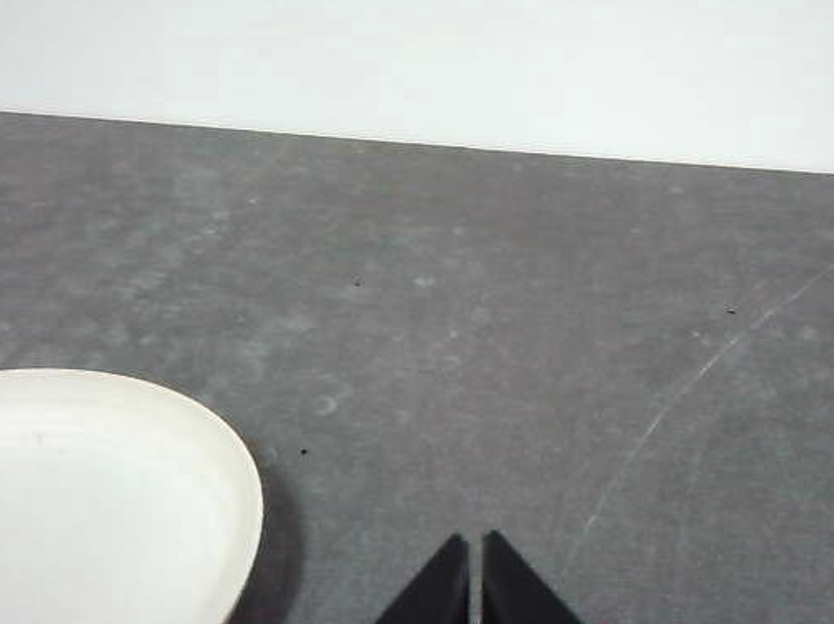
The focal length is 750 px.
Query: Need depth of the white plate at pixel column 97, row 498 from the camera.
Result: ~28.5 cm
Query: For alignment with the white plate, what lateral step should the arm take?
Result: 14.2 cm to the left
